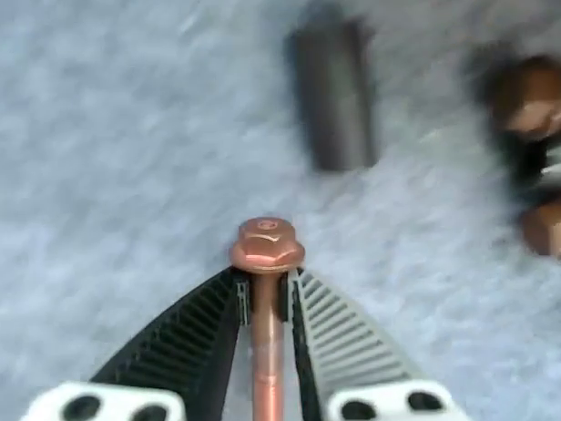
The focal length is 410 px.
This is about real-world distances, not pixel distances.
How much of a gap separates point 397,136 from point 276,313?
2.50 inches

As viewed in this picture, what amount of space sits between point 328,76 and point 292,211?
4.1 cm

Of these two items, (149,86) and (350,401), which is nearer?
(350,401)

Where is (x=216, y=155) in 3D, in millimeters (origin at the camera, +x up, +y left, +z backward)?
(16, 19, -119)

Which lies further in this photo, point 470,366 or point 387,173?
point 470,366

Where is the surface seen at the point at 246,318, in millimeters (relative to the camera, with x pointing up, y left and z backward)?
(-31, 10, -118)

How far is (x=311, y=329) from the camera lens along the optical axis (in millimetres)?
94

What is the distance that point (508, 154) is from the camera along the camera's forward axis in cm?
12.1

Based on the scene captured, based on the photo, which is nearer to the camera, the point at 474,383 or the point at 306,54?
the point at 306,54

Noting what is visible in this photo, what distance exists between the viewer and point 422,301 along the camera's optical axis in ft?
0.45

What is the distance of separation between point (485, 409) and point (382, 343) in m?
0.10

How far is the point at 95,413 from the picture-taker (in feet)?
0.23

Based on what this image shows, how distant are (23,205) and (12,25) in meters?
0.05

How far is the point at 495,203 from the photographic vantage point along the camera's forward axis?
126 mm

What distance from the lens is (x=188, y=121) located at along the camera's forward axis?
115 millimetres

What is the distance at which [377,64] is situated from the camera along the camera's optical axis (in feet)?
0.36

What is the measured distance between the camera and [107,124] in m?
0.12

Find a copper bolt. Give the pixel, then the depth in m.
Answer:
[267, 252], 0.117 m
